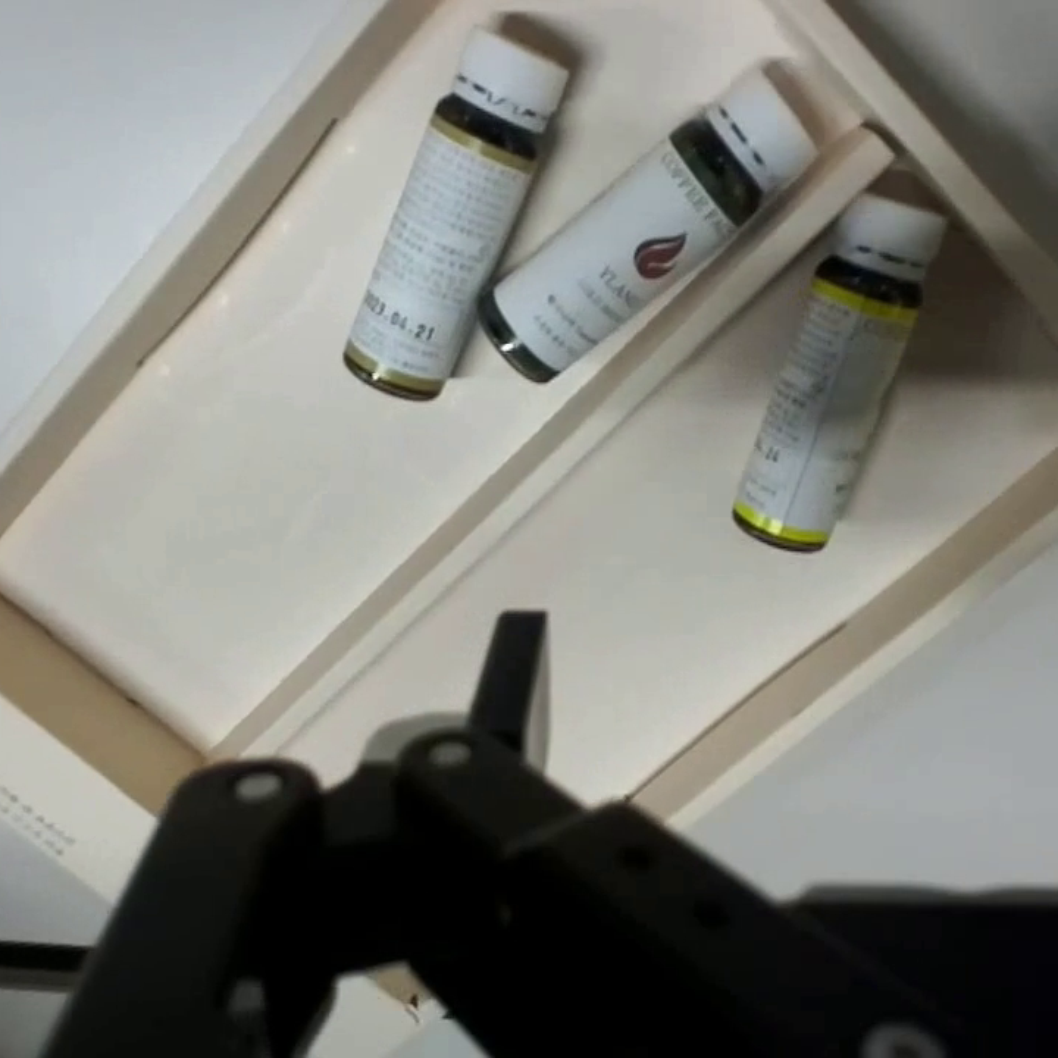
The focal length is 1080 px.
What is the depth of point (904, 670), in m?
0.283
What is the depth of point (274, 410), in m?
0.266
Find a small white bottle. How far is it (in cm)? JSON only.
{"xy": [888, 232], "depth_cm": 21.8}
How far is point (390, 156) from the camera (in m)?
0.241
